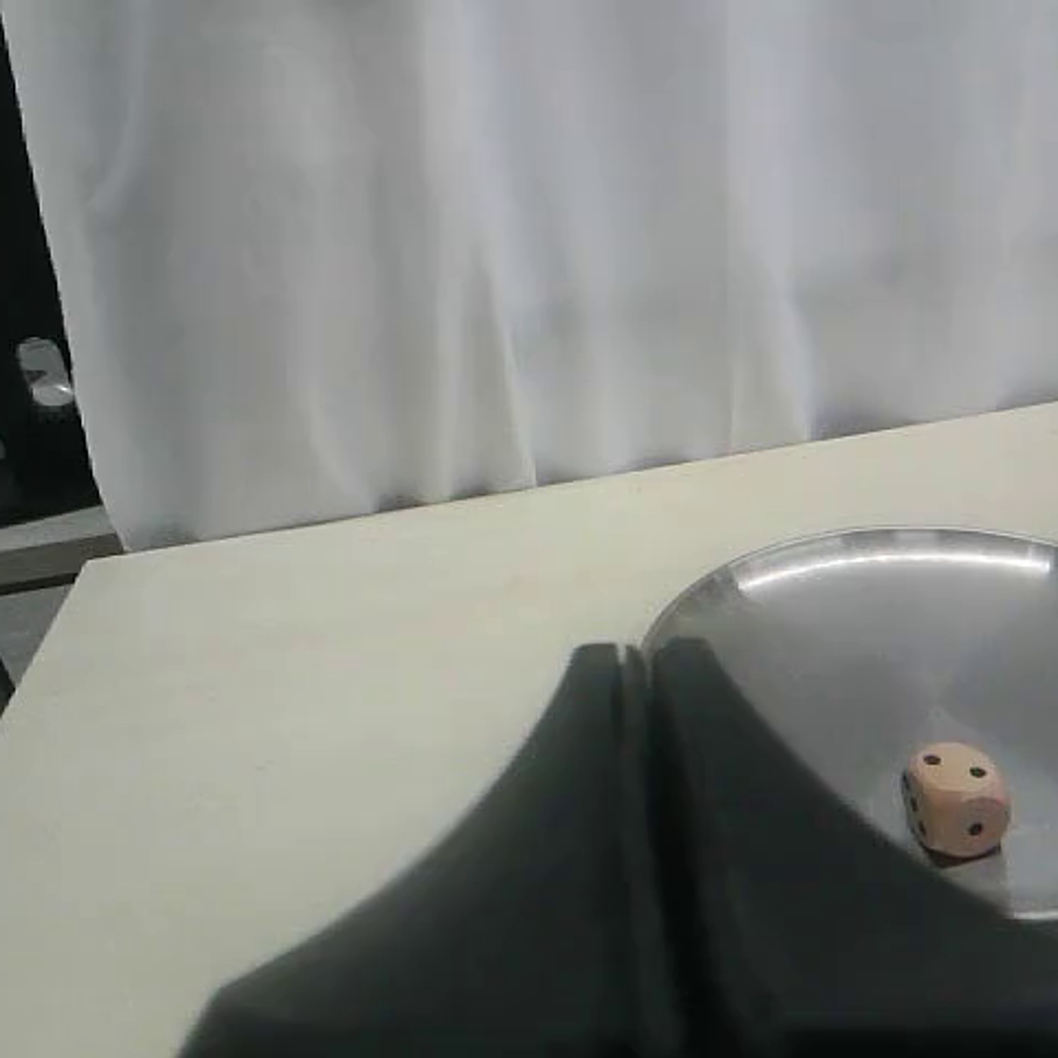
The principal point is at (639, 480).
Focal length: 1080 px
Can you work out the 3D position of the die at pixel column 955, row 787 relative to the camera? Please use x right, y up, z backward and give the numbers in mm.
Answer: 106, -103, -367
